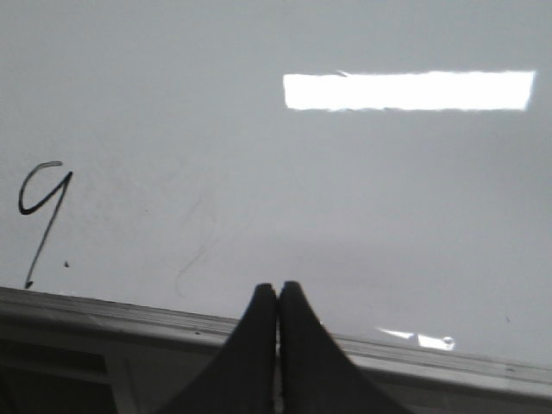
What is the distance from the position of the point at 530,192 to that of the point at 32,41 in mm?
411

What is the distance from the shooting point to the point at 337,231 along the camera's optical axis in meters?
0.291

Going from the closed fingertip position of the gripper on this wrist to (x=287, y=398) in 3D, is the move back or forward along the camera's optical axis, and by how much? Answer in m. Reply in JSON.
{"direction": "back", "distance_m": 0.049}

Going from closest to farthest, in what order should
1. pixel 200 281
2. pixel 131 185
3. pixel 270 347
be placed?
pixel 270 347 < pixel 200 281 < pixel 131 185

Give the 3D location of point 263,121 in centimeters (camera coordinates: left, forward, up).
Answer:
(1.2, 31.9, 5.8)

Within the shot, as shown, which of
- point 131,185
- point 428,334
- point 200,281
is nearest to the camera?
point 428,334

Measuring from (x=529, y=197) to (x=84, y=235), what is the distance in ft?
1.030

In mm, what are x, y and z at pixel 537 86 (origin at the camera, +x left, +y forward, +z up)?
(-176, 290, 76)

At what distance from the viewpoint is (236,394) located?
2.60 inches

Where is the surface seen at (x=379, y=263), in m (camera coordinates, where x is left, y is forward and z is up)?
(-0.067, 0.282, -0.044)

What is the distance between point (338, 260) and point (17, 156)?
273mm

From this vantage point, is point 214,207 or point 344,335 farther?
point 214,207

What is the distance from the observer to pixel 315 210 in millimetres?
297

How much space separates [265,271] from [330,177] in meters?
0.081

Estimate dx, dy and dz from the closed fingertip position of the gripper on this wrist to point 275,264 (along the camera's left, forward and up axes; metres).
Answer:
(0.003, 0.176, -0.014)

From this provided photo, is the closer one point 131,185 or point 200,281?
point 200,281

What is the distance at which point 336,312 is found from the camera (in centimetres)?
27.9

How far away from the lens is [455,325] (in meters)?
0.265

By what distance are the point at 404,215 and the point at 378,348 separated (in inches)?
3.49

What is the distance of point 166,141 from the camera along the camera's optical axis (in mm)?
329

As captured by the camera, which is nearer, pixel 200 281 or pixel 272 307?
pixel 272 307

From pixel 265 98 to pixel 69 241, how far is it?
185 millimetres

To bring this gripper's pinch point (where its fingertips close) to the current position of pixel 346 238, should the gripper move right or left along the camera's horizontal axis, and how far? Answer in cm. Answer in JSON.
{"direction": "right", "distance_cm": 4.5}

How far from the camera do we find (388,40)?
1.031 ft

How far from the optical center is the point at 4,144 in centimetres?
35.4

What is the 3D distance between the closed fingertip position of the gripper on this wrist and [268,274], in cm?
17.7

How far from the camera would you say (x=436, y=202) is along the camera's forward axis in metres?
0.285
